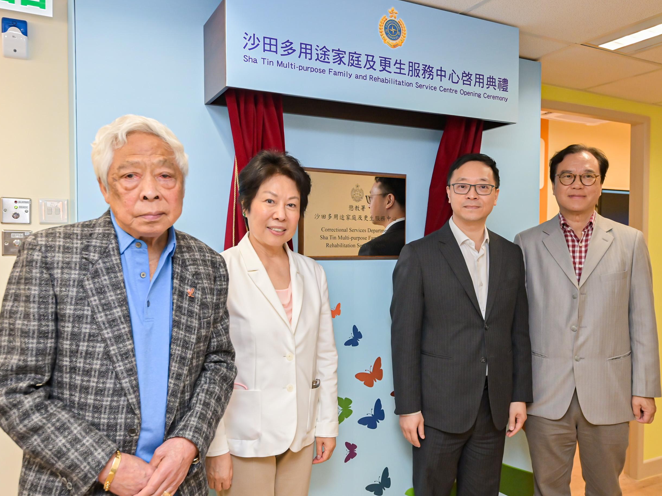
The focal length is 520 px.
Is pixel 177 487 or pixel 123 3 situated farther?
pixel 123 3

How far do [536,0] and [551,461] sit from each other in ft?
6.63

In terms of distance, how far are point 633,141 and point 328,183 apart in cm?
272

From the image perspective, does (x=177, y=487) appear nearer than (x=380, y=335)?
Yes

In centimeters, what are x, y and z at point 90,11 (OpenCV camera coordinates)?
(-90, -88, 199)

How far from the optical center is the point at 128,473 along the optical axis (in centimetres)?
118

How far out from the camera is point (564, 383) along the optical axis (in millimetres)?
2192

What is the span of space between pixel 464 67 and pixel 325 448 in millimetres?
1737

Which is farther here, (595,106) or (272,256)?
(595,106)

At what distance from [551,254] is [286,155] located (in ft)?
4.17

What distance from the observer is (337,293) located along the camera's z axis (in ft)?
7.88

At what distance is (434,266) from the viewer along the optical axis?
84.0 inches

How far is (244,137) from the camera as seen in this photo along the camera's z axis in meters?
2.11

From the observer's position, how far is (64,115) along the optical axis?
223 cm

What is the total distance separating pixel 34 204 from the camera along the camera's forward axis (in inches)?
86.0

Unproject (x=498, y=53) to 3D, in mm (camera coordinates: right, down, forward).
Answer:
(796, -927, 2423)

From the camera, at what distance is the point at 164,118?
211 cm

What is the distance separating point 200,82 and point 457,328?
1456 millimetres

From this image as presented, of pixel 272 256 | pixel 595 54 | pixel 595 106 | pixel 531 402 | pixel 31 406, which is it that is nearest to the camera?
pixel 31 406

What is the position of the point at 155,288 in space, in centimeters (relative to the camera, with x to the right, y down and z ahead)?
(-44, 10, 132)

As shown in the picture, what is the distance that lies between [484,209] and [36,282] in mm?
1617

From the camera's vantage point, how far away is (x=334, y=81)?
82.3 inches

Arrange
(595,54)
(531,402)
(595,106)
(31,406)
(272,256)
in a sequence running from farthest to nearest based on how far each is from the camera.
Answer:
(595,106) → (595,54) → (531,402) → (272,256) → (31,406)
